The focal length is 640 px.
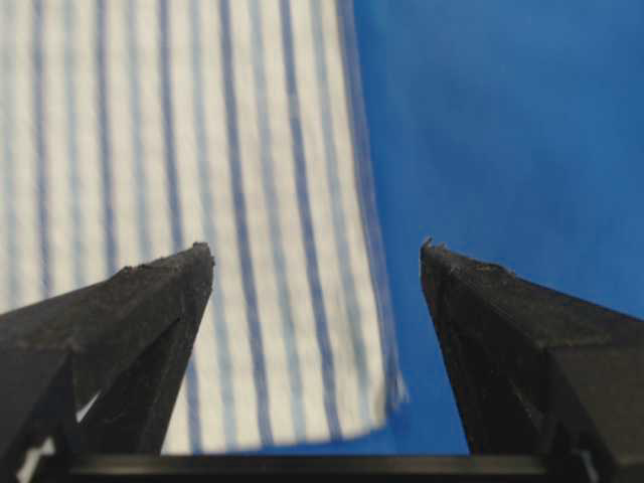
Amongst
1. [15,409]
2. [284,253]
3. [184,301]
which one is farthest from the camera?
[284,253]

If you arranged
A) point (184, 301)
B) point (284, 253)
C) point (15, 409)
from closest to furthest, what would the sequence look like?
point (15, 409), point (184, 301), point (284, 253)

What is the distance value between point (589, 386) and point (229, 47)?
0.237 metres

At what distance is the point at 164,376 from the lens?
134 millimetres

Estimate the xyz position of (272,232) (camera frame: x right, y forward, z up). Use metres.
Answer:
(-0.016, 0.266, 0.002)

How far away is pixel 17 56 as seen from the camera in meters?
0.276

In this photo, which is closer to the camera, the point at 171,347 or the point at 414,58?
the point at 171,347

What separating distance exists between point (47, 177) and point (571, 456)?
0.234 m

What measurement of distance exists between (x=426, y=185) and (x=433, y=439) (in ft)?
0.343

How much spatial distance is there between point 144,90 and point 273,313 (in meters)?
0.112

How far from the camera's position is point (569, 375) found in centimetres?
8.9

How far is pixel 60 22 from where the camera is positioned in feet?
0.924

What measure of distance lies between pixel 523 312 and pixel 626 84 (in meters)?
0.238

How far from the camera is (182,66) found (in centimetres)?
28.1

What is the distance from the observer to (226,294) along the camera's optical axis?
258 mm

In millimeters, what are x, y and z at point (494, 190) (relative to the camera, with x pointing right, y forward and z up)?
(80, 278, 20)

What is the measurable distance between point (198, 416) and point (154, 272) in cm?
12.6

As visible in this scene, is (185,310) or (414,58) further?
(414,58)

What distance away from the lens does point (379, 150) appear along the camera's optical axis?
0.280 meters

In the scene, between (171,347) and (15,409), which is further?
(171,347)

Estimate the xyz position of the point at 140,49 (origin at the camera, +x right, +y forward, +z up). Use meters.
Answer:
(-0.075, 0.282, 0.083)

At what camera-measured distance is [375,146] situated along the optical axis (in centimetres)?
28.0

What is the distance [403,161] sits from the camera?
279mm
